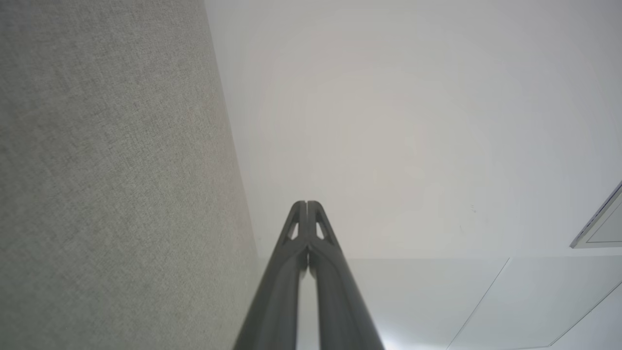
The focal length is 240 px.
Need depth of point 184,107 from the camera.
9.0 inches
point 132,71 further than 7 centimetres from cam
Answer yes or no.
yes
